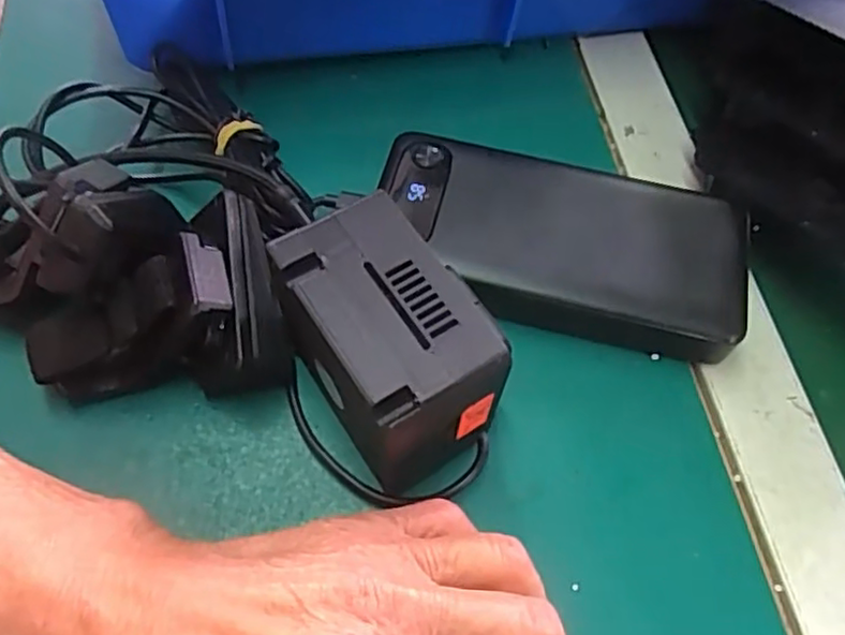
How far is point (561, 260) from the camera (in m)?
0.28
